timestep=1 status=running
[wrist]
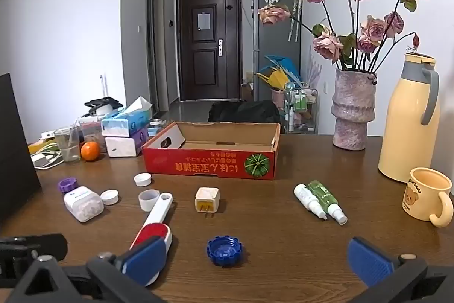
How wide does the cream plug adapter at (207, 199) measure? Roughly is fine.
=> 2 in.
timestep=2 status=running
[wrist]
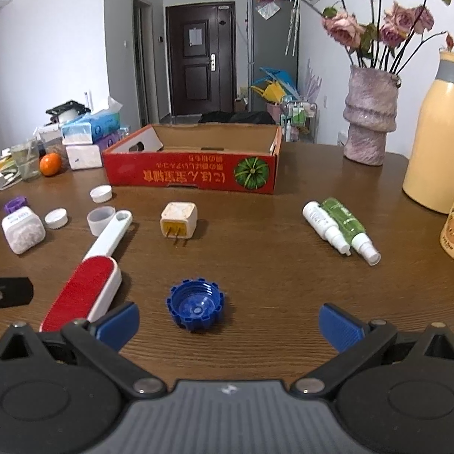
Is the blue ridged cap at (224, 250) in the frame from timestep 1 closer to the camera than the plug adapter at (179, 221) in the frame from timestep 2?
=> No.
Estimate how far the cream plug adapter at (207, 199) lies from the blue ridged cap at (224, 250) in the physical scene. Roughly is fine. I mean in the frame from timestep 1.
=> 5 in.
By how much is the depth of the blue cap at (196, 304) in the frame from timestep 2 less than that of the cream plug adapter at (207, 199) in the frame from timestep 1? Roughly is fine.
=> 10 in.
